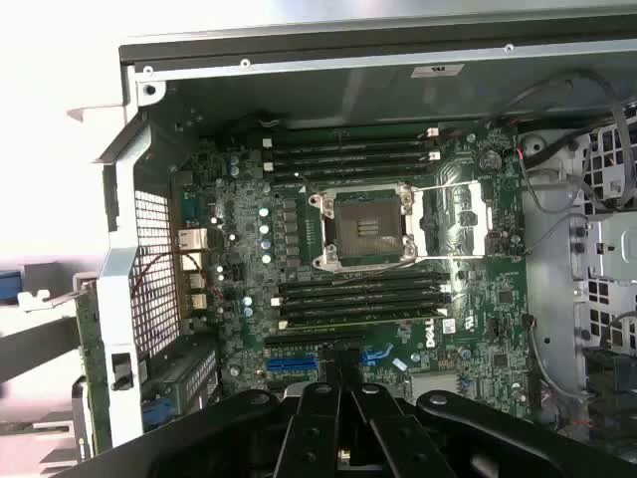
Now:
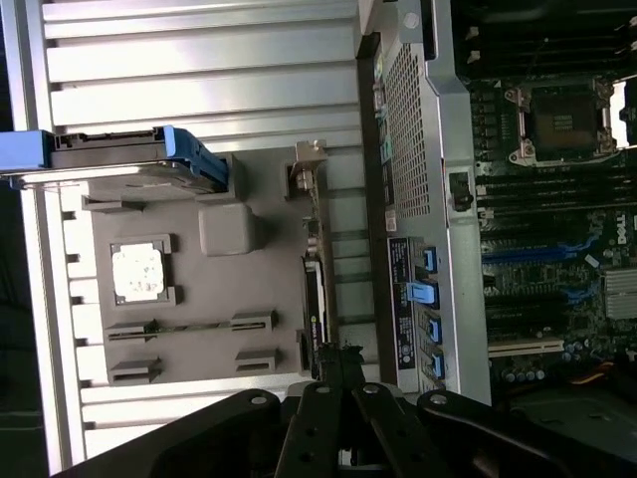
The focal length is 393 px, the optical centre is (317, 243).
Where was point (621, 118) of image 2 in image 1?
[421, 226]
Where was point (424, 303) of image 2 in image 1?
hidden
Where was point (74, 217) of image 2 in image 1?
out of view
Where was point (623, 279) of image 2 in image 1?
[431, 382]
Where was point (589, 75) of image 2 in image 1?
[395, 180]
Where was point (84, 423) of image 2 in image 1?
out of view
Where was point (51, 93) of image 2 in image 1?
out of view
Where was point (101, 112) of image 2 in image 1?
out of view
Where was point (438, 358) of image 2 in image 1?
out of view
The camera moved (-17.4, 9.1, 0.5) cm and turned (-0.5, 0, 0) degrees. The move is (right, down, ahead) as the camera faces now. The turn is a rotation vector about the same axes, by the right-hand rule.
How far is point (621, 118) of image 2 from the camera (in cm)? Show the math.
Same point in image 1: (421, 226)
Lens distortion: small
Corrected for the turn = (421, 226) rotated by (0.5, 0, 0) degrees = (421, 223)
Disparity in x = 421 − 621 = -200 px
Pixels from centre = 421 − 317 = 104 px
Depth = (focal length × move right − pixels from centre × move ahead) / disparity = (393 × (-17.4) − 104 × 0.5) / (-200) = (-6838.2 − 52) / (-200) = -6890.2 / (-200) = 34.5 cm
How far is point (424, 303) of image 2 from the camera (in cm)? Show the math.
Same point in image 1: hidden, so can't triangulate
Depth by eye ≈ 23.4 cm
